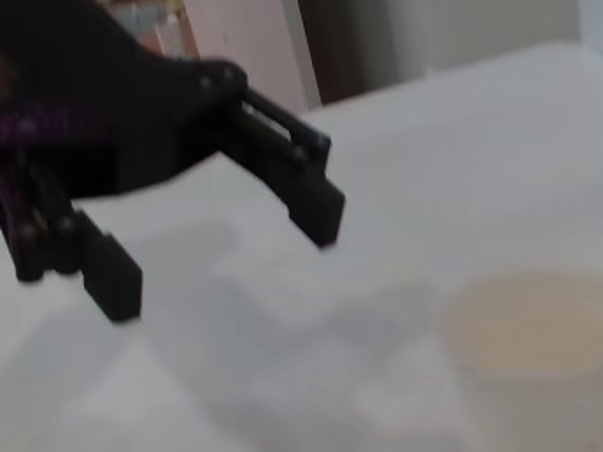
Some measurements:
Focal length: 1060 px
1. How much distance separates the camera from the paper cup at (546, 393)?
357 millimeters
2. From where the camera stands, is the spot at (100, 83) or the spot at (570, 333) closer?
the spot at (100, 83)
3. distance from camera to the spot at (221, 134)?
371 millimeters
4. how far away is the spot at (356, 148) from the camera in this shot
747 millimeters
